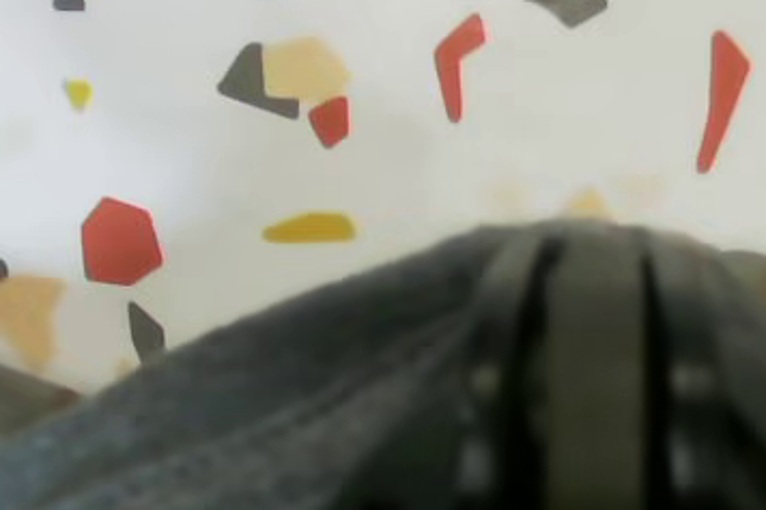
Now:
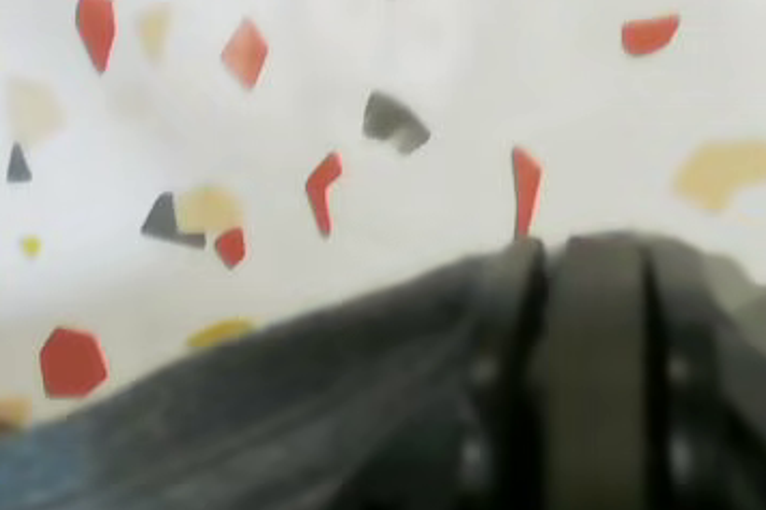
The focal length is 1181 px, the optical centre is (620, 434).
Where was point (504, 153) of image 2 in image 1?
[703, 39]
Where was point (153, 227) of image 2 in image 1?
[234, 84]
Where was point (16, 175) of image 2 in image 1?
[64, 0]
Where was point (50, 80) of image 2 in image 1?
out of view
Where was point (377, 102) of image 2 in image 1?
out of view
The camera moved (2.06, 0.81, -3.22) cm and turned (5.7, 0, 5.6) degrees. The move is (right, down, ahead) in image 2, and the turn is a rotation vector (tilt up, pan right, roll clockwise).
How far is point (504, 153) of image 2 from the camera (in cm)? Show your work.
In image 1: (703, 39)
Lens distortion: small
Without the rotation = (703, 39) rotated by (-5.7, 0, -5.6) degrees = (668, 160)
Disparity in x = 668 - 504 = 164 px
Pixels from centre = 668 - 620 = 48 px
Depth = (focal length · move right - pixels from centre · move ahead) / disparity = (1181 · 2.06 - 48 · (-3.22)) / 164 = (2432.86 - (-154.56)) / 164 = 2587.42 / 164 = 15.8 cm
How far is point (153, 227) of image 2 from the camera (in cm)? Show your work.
In image 1: (234, 84)
Lens distortion: small
Without the rotation = (234, 84) rotated by (-5.7, 0, -5.6) degrees = (217, 246)
Disparity in x = 217 - 153 = 64 px
Pixels from centre = 217 - 620 = -403 px
Depth = (focal length · move right - pixels from centre · move ahead) / disparity = (1181 · 2.06 - (-403) · (-3.22)) / 64 = (2432.86 - 1297.66) / 64 = 1135.2 / 64 = 17.7 cm
